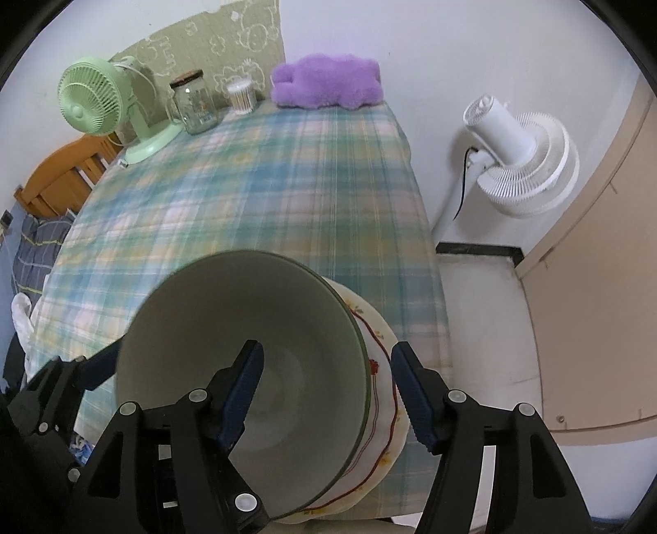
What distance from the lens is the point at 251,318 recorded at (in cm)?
13.9

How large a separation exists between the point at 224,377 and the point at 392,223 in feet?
0.82

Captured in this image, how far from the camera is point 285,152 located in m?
0.36

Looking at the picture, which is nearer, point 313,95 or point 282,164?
point 282,164

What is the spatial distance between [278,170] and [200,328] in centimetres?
27.7

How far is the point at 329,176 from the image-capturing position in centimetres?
32.5

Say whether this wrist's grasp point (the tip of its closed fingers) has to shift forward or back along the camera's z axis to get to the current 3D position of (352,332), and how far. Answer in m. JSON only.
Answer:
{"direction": "back", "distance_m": 0.032}

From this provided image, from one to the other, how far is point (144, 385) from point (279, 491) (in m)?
0.09

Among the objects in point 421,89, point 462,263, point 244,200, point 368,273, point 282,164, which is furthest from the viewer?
point 462,263

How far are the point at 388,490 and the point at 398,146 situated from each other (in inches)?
17.78

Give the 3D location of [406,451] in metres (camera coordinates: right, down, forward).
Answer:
(0.069, 0.146, 0.174)

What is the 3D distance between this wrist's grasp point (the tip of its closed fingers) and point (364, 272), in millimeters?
138

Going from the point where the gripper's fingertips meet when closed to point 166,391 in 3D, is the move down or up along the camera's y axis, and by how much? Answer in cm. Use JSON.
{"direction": "down", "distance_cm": 2.5}

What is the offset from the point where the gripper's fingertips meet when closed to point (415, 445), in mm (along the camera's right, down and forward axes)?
(76, 105, 47)

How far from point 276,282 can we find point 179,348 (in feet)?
0.24

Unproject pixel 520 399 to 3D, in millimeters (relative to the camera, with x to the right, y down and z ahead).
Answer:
(837, 510, 763)

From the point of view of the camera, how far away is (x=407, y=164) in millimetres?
337

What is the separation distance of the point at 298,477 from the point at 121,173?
0.65 meters

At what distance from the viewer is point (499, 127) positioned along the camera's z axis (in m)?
0.33

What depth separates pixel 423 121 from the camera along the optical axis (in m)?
0.52

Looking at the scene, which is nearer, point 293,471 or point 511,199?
point 293,471

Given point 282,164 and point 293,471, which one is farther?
point 282,164

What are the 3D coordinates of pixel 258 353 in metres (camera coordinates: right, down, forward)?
(-0.030, 0.031, 0.104)

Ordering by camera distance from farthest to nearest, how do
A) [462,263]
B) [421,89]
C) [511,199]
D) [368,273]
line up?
1. [462,263]
2. [421,89]
3. [511,199]
4. [368,273]

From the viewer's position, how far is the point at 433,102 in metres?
0.47

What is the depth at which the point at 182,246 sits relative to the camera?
0.932ft

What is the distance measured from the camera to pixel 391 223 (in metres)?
0.28
